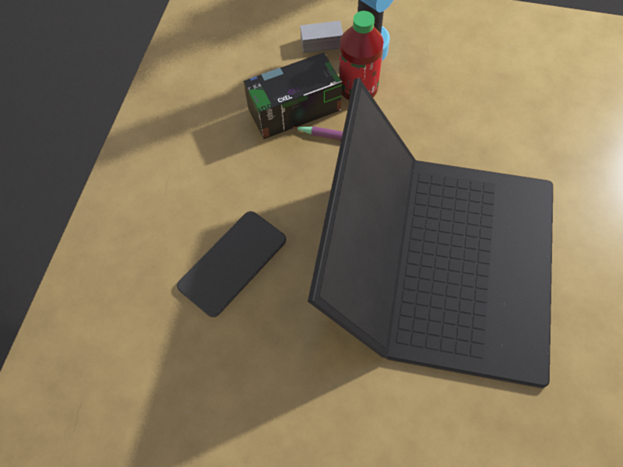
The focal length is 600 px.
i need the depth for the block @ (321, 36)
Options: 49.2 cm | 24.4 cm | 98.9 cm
98.9 cm
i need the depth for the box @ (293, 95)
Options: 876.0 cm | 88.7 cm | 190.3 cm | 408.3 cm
88.7 cm
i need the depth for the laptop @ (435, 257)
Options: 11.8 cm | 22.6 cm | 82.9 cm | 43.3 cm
82.9 cm
